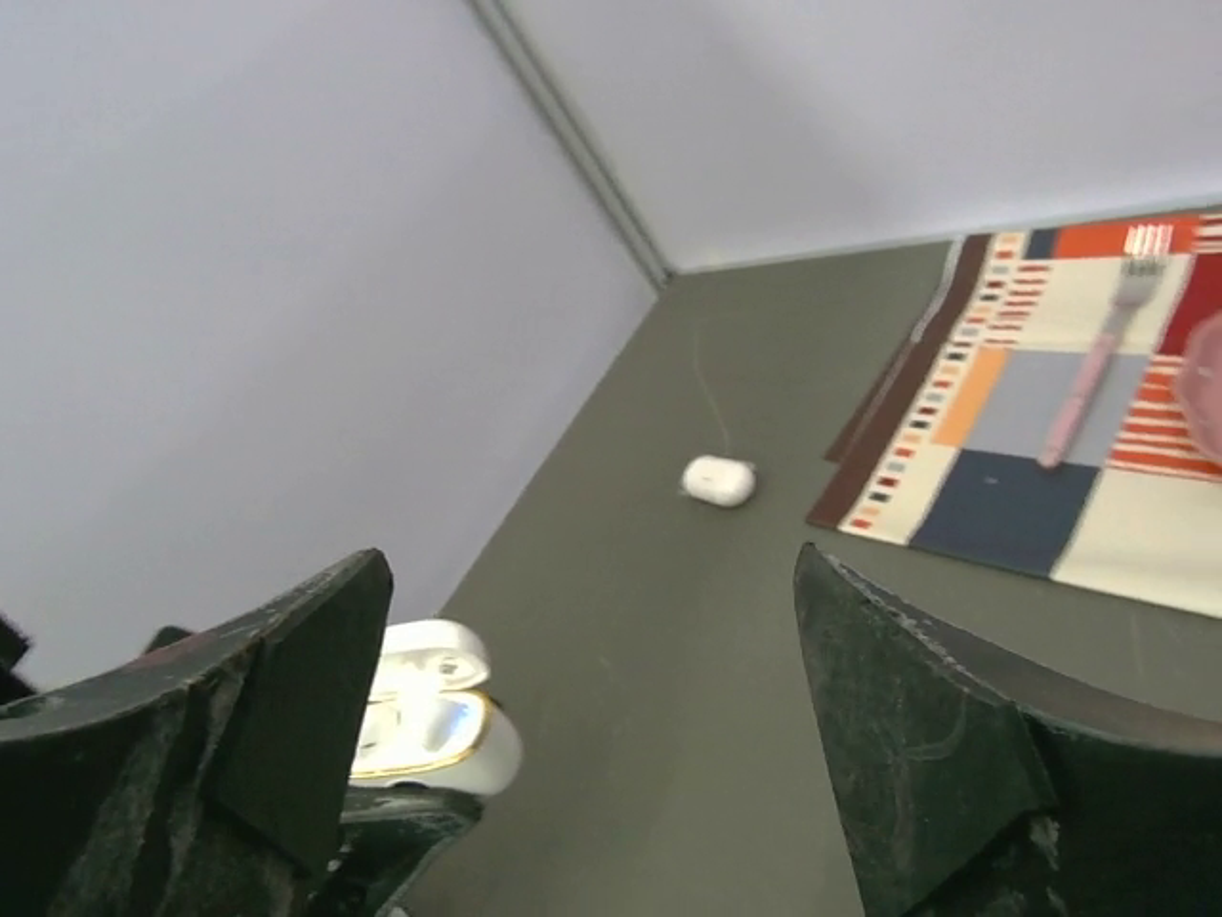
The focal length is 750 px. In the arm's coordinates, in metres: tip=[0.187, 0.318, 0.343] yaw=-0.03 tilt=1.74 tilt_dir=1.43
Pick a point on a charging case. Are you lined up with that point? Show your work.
Charging case: at (434, 730)
Going straight down, the gripper lands: below the image
Offset right in the image ≈ -0.074 m
Offset up in the image ≈ 0.008 m
Image right, in the arm's axes = (cos(yaw), sin(yaw)) = (cos(-0.03), sin(-0.03)) = (1.000, -0.030)
Image up, in the arm's axes = (-sin(yaw), cos(yaw)) = (0.030, 1.000)
Move = offset right × image right + offset up × image up = -0.074 × (1.000, -0.030) + 0.008 × (0.030, 1.000) = (-0.074, 0.010) m
Goal = tip + move = (0.187, 0.318) + (-0.074, 0.010) = (0.113, 0.328) m
Distance to move = √((-0.074)² + 0.010²) = 0.075 m
Lined up (within 0.02 m)? 0.075 ≥ 0.02, so no
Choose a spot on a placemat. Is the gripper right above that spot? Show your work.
Placemat: at (940, 476)
Going straight down, the gripper lands: below the image
Offset right in the image ≈ 0.085 m
Offset up in the image ≈ 0.300 m
Image right, in the arm's axes = (cos(yaw), sin(yaw)) = (cos(-0.03), sin(-0.03)) = (1.000, -0.030)
Image up, in the arm's axes = (-sin(yaw), cos(yaw)) = (0.030, 1.000)
Move = offset right × image right + offset up × image up = 0.085 × (1.000, -0.030) + 0.300 × (0.030, 1.000) = (0.094, 0.297) m
Goal = tip + move = (0.187, 0.318) + (0.094, 0.297) = (0.281, 0.615) m
Distance to move = √(0.094² + 0.297²) = 0.312 m
Lined up (within 0.02 m)? 0.312 ≥ 0.02, so no
